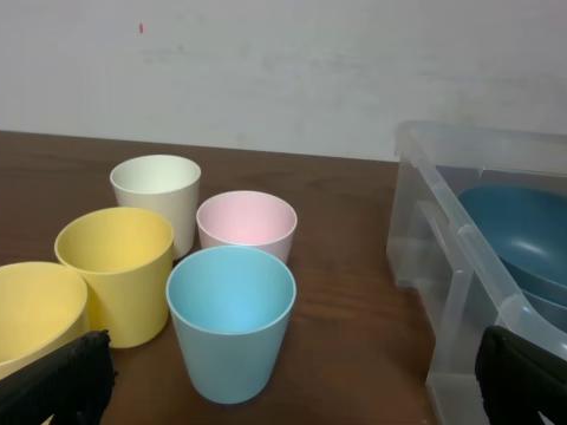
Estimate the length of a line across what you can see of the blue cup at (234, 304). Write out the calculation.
True size: about 10.2 cm
Edges: (219, 246), (258, 393)
Apparent size = sqrt((258 - 219)^2 + (393 - 246)^2) = 152 px
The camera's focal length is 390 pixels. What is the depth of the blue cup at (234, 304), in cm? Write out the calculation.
Distance = focal length * true size / apparent size = 390 * 10.2 / 152 = 26.2 cm
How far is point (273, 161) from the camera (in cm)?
58.3
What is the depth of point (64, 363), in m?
0.08
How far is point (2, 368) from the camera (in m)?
0.18
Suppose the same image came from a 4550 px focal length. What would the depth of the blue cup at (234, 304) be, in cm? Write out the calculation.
Distance = focal length * true size / apparent size = 4550 * 10.2 / 152 = 305.3 cm
